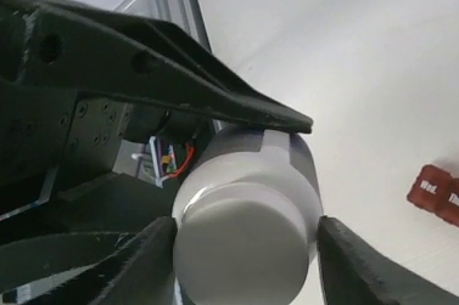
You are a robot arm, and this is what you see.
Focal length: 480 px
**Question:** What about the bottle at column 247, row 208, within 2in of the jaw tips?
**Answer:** Yes.

